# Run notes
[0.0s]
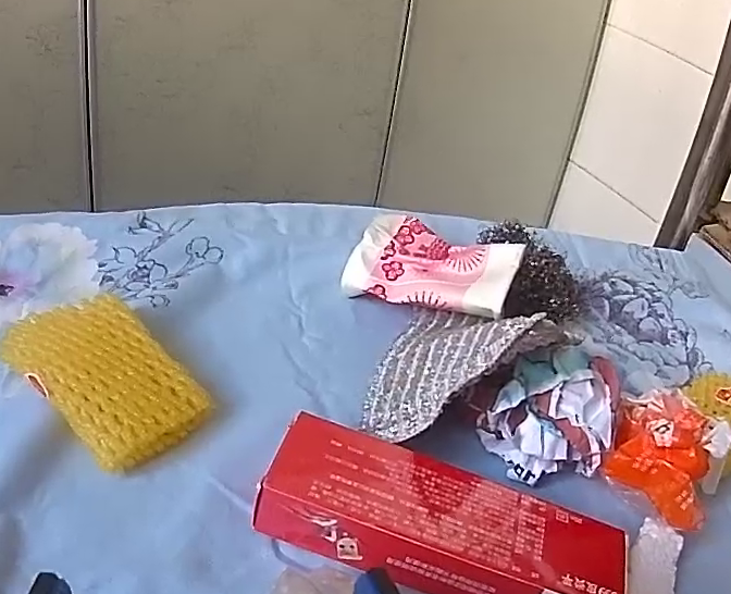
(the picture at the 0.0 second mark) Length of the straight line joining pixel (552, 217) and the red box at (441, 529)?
104 cm
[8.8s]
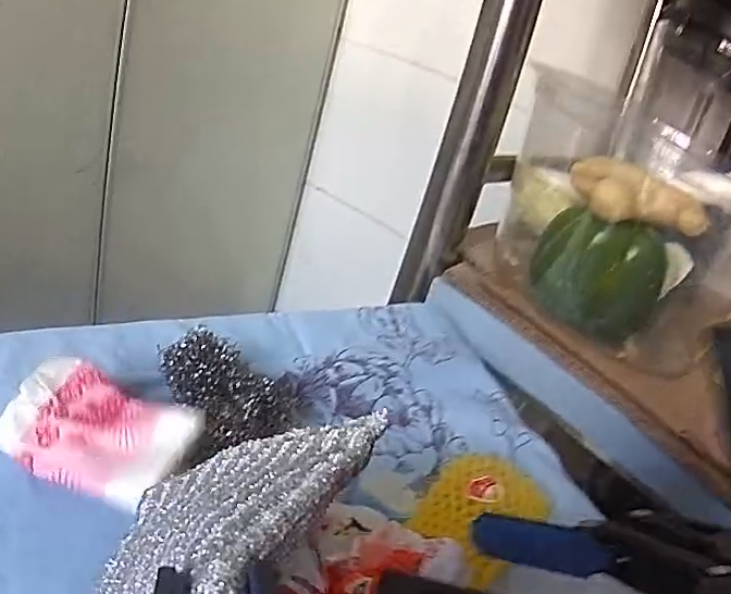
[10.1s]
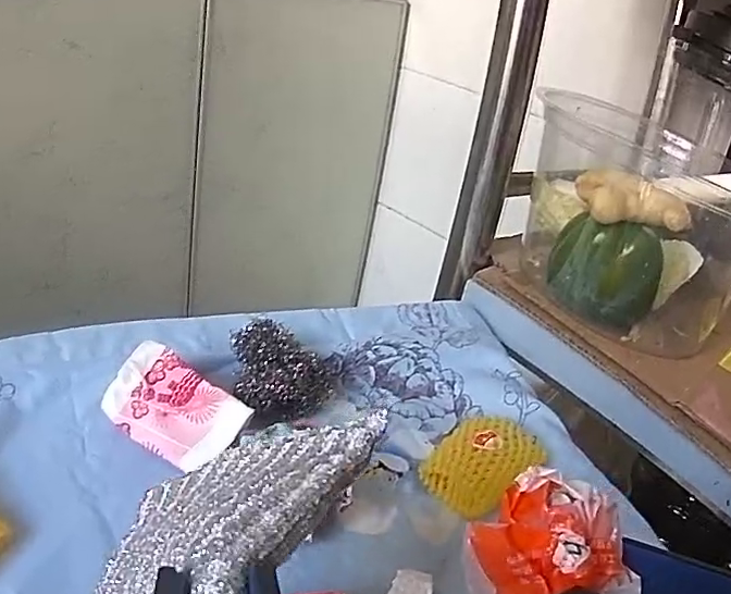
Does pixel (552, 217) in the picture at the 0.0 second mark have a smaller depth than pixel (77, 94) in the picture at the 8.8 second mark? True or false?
false
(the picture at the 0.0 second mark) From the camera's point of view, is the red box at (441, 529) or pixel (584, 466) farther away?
pixel (584, 466)
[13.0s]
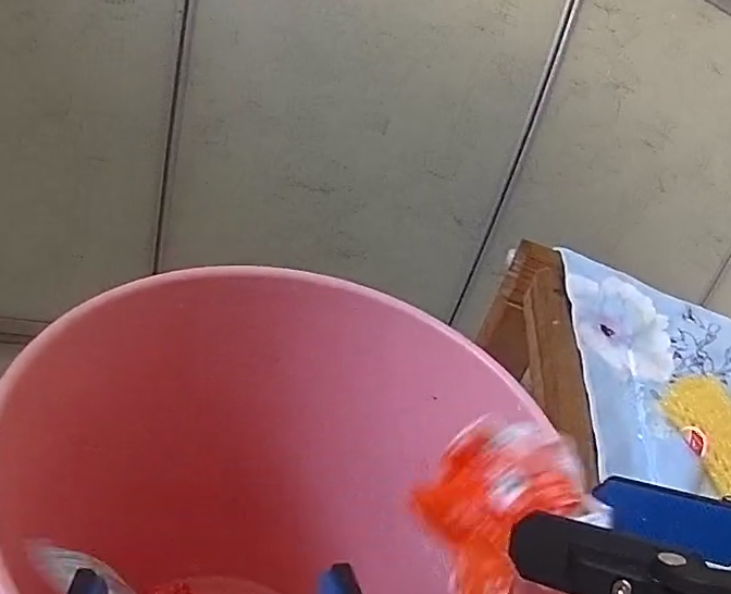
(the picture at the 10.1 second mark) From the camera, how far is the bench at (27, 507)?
30 cm
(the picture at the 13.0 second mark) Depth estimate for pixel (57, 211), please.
73 cm
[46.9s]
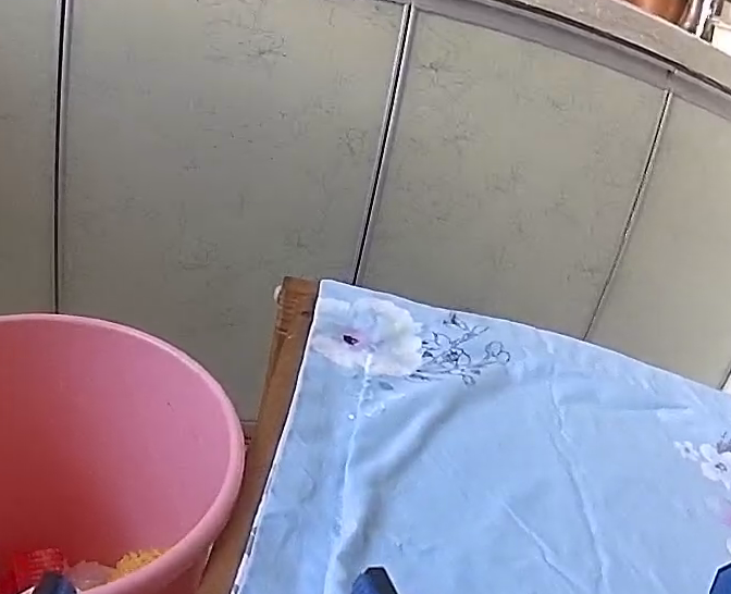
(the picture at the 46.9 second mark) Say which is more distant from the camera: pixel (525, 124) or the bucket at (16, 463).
pixel (525, 124)
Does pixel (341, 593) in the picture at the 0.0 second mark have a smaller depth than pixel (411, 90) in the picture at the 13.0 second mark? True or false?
true
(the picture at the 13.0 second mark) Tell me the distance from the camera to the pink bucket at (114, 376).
27 cm
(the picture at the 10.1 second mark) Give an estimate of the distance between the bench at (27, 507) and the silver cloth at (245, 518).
22 cm
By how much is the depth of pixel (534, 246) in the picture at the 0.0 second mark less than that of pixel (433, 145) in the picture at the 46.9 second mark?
48 cm
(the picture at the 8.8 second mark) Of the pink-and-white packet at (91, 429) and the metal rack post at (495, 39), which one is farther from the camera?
the metal rack post
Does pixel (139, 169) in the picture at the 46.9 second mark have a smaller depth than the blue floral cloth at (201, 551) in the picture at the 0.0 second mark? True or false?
false
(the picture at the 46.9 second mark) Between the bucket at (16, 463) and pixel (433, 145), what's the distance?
63 cm
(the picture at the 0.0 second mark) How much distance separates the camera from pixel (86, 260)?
33 cm
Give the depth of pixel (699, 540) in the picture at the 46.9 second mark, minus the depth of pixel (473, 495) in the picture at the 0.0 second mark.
14 cm
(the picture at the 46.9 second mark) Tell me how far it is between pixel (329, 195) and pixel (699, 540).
61 cm
